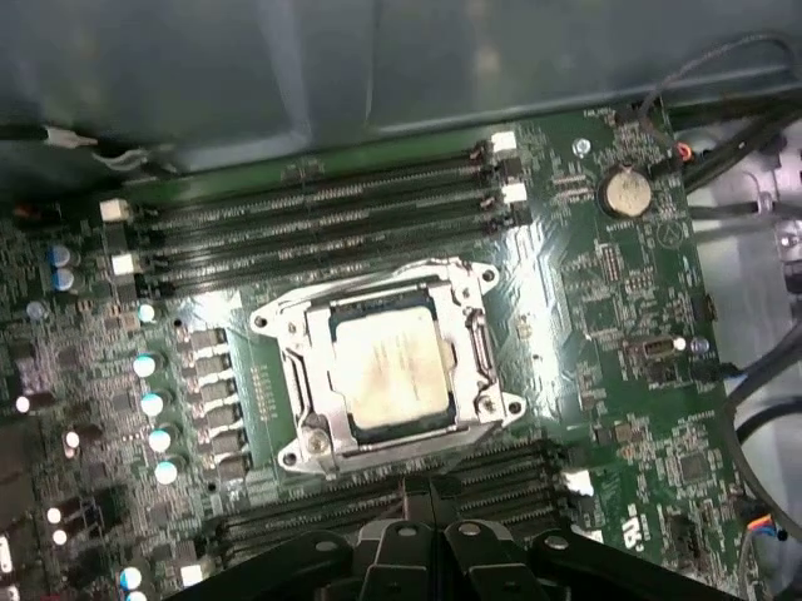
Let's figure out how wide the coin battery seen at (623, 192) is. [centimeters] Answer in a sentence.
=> The real width of the coin battery seen at (623, 192) is roughly 2.3 centimeters.
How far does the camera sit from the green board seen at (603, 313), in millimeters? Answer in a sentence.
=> In this image, the depth of the green board seen at (603, 313) is roughly 213 millimeters.
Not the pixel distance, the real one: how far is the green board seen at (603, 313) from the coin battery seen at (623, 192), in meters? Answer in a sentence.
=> The straight-line distance between the green board seen at (603, 313) and the coin battery seen at (623, 192) is 0.052 meters.
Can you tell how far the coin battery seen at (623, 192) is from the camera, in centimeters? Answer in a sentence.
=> The range from the camera to the coin battery seen at (623, 192) is 20.8 centimeters.
